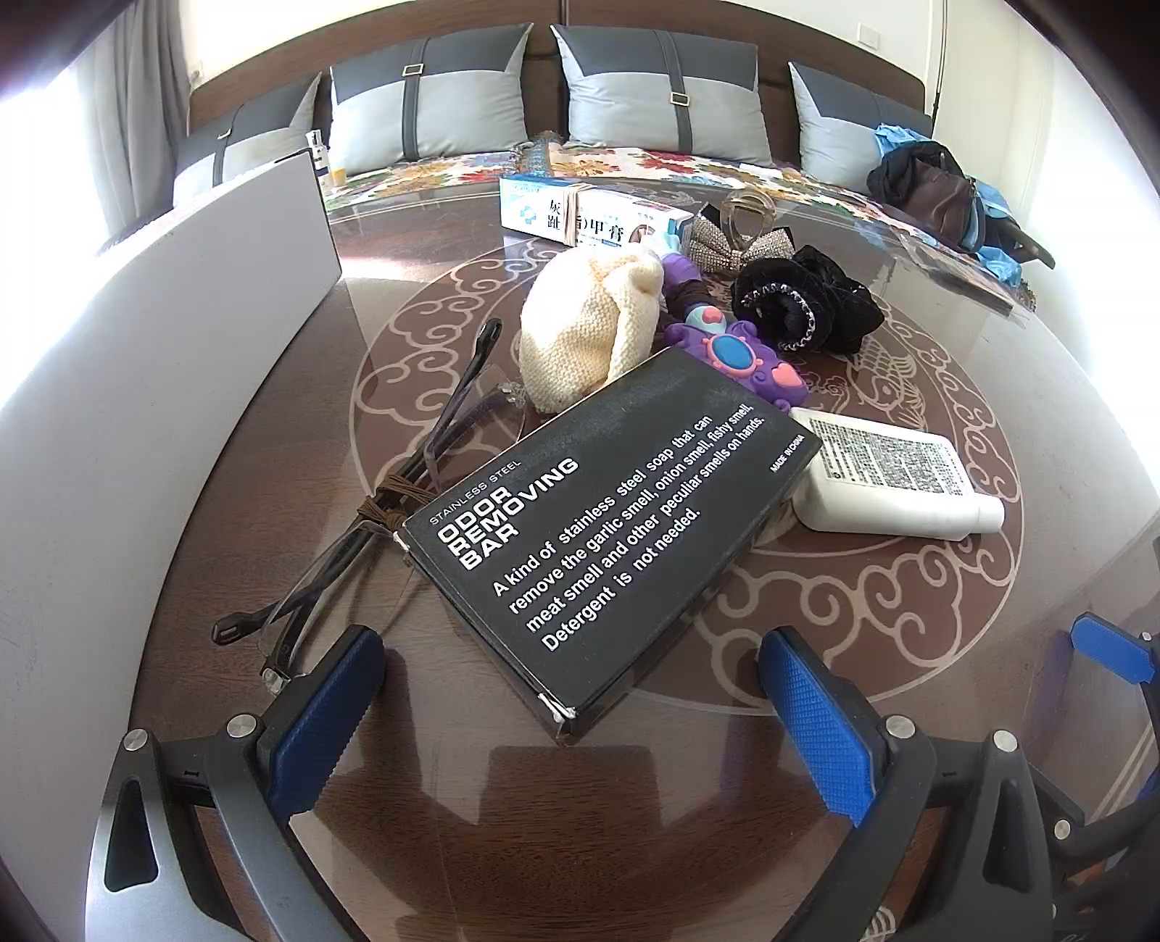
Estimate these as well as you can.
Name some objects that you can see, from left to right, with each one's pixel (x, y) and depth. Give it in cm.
white plastic bottle: [325, 182]; 71.2 cm
eyeglasses: [485, 411]; 16.8 cm
white blue box: [572, 213]; 24.0 cm
black box: [576, 555]; 9.2 cm
cream knitted pouch: [589, 317]; 12.4 cm
purple toy: [737, 353]; 15.8 cm
black scrunchie: [806, 301]; 15.2 cm
white plastic bottle: [866, 476]; 12.7 cm

